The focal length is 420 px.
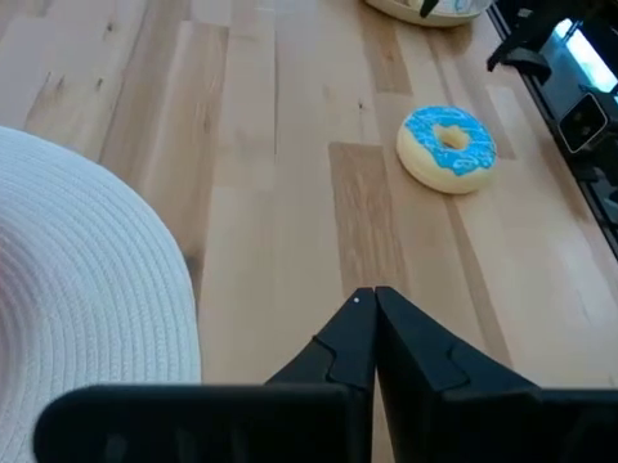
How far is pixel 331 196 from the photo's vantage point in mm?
310

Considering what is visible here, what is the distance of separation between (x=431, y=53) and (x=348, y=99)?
143mm

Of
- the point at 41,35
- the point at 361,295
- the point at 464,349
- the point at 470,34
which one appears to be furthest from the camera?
the point at 470,34

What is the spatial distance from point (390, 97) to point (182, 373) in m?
0.301

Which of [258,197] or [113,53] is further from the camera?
[113,53]

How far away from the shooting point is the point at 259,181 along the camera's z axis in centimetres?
30.7

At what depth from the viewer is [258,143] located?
32.9 cm

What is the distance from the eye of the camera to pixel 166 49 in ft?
1.236

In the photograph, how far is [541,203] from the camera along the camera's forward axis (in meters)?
0.341

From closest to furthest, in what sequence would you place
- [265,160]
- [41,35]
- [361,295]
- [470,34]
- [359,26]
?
[361,295]
[265,160]
[41,35]
[359,26]
[470,34]

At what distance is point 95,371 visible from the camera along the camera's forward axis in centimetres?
21.5

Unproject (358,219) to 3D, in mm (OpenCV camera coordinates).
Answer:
(36, -9, 302)

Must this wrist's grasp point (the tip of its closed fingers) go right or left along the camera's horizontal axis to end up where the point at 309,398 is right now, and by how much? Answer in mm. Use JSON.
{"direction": "left", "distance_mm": 18}

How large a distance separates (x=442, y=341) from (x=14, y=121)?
0.339 metres

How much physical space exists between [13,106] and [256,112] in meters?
0.172

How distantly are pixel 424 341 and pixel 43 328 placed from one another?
0.221 metres

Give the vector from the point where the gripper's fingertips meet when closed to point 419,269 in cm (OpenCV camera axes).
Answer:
(5.8, 0.6, 17.6)

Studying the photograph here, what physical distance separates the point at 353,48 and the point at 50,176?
0.988 feet

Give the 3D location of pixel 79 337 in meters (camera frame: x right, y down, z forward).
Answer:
(-0.119, 0.055, 0.224)

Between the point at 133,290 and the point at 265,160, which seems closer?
the point at 133,290

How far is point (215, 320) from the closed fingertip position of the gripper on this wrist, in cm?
15.6

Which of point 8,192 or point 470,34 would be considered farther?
point 470,34

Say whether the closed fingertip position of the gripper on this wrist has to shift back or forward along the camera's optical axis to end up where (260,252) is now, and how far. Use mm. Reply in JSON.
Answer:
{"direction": "forward", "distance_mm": 165}

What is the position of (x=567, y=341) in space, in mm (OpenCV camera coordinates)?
(176, 75, 269)

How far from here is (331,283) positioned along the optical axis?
0.268 metres

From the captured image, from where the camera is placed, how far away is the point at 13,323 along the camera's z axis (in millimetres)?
223

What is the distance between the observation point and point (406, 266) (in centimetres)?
28.4
